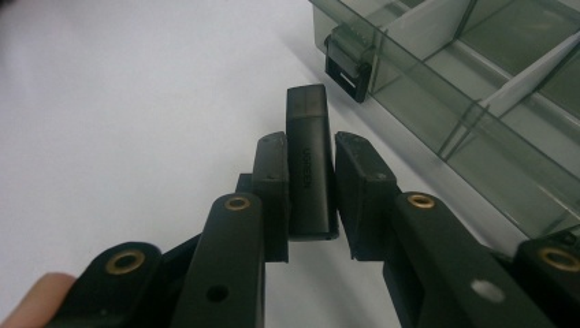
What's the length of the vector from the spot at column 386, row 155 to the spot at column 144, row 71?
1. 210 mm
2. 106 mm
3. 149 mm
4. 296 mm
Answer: 3.
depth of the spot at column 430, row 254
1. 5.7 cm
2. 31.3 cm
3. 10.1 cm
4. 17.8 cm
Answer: 1.
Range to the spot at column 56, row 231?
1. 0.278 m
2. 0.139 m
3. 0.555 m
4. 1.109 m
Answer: 2.
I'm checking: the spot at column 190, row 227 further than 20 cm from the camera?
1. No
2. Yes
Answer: 1.
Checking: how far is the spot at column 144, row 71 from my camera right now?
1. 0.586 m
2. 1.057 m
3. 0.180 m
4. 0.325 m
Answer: 3.
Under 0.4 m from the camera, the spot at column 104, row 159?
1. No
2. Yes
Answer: 2.
